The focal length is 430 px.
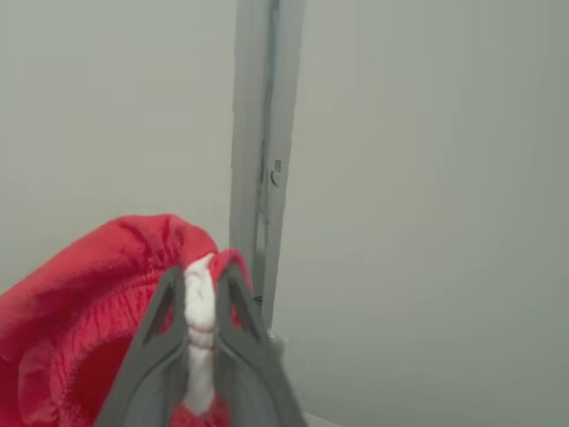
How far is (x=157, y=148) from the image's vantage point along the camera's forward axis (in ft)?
1.859

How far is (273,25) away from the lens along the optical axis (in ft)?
1.605

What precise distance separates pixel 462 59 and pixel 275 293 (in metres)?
0.339

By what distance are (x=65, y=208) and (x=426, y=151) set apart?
527mm

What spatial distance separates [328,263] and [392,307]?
3.54 inches

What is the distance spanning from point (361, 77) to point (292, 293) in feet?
0.907

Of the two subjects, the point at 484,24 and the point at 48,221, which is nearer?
the point at 484,24

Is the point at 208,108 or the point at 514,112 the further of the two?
the point at 208,108

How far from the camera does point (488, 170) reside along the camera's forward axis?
0.465m

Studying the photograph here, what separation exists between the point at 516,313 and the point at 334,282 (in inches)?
7.46

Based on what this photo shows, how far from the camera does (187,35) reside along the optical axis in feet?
1.666

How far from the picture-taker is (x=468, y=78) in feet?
1.462

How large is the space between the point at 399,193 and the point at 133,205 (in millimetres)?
357

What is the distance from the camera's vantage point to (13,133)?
0.639m

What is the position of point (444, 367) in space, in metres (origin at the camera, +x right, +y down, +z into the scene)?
(0.186, 0.183, 0.545)

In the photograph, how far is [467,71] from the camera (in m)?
0.445

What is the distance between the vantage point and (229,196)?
0.560m

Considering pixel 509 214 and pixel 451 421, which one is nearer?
pixel 509 214

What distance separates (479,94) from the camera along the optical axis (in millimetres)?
447

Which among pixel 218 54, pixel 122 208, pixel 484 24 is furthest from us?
pixel 122 208

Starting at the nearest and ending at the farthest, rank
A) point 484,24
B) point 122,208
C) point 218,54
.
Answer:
point 484,24, point 218,54, point 122,208

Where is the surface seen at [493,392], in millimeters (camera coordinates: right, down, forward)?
(235, 206, 535)

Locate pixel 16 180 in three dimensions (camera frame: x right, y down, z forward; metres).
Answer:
(-0.455, -0.059, 0.671)
